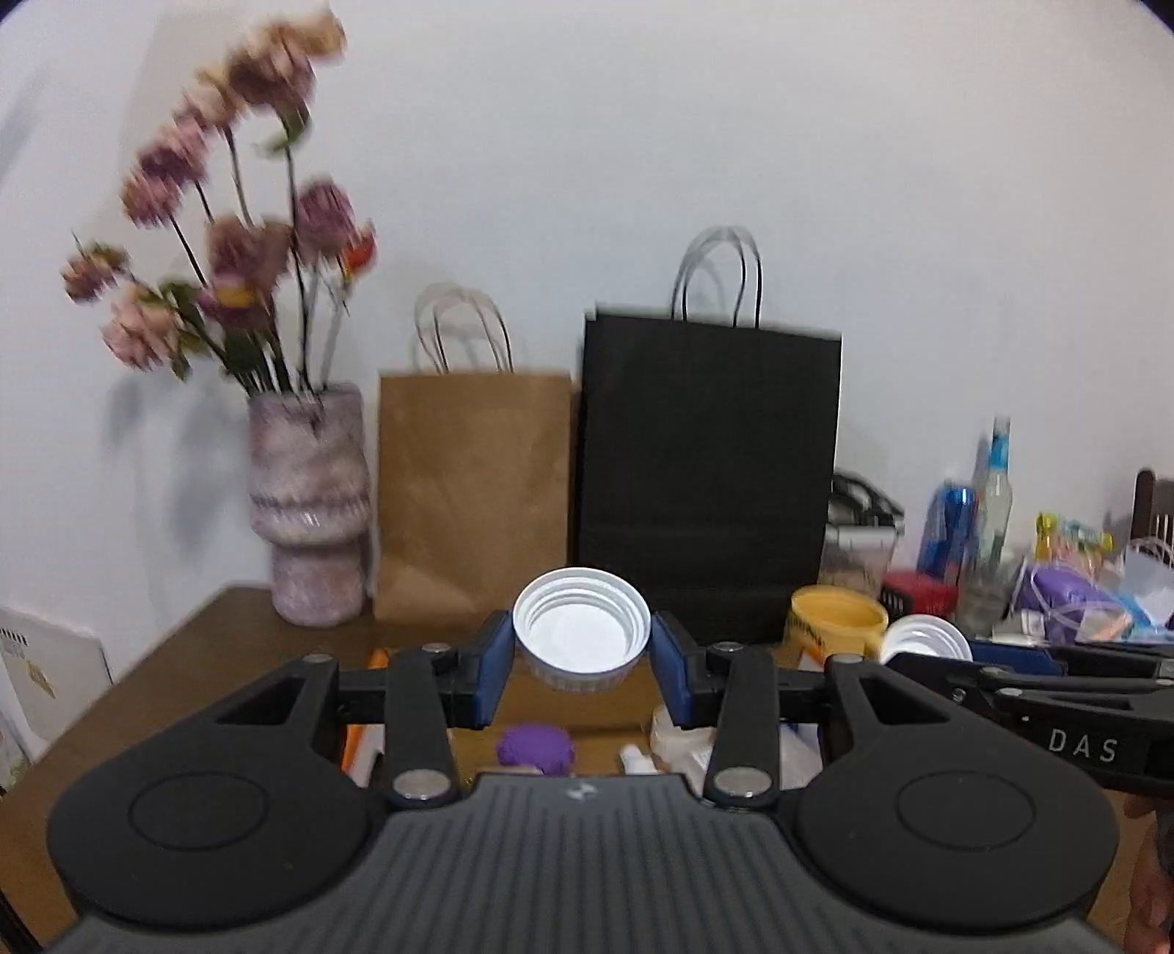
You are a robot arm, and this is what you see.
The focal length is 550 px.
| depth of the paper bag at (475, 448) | 542 mm |
